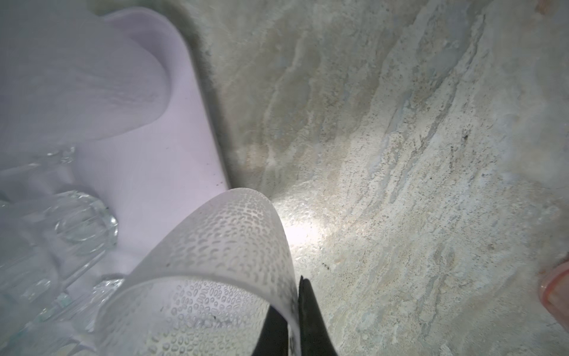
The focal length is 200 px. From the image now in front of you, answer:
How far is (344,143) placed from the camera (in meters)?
0.158

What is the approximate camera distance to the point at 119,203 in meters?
0.184

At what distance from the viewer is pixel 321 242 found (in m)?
0.182

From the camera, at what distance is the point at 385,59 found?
0.141 metres

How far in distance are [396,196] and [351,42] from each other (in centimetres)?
11.5

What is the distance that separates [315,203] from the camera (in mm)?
173

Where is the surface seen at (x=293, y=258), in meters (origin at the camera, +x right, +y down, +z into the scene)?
(0.001, 0.074, 0.189)

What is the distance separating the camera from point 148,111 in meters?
0.140

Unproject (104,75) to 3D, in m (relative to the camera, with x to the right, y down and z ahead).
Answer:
(-0.092, -0.045, 0.097)

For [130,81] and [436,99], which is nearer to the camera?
[130,81]

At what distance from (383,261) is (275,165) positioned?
12.8 centimetres

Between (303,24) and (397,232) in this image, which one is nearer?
(303,24)

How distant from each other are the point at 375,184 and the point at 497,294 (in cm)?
15.3

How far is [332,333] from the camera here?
209 mm

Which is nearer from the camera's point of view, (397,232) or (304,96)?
(304,96)

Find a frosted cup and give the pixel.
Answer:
(221, 246)

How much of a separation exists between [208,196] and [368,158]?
138 millimetres

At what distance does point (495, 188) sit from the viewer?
158mm
